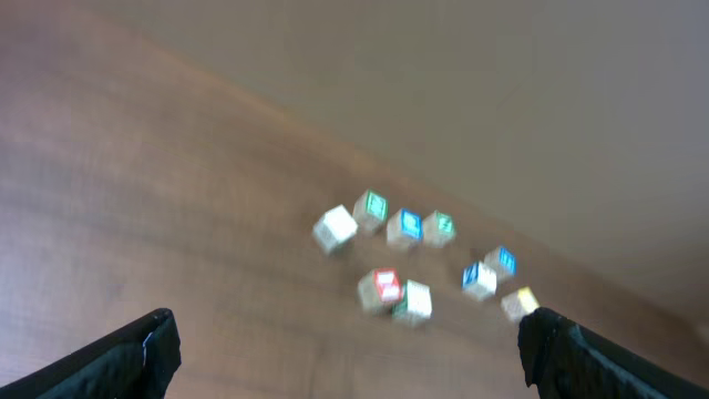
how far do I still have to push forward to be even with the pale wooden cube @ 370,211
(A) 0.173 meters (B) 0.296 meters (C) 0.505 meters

B

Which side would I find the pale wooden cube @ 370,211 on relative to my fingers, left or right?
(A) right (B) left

A

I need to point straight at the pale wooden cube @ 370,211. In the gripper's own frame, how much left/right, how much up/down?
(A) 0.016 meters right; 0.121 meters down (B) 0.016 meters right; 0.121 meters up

A

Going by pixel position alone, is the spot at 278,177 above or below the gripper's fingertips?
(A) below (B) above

B

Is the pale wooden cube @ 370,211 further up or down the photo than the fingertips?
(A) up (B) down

A

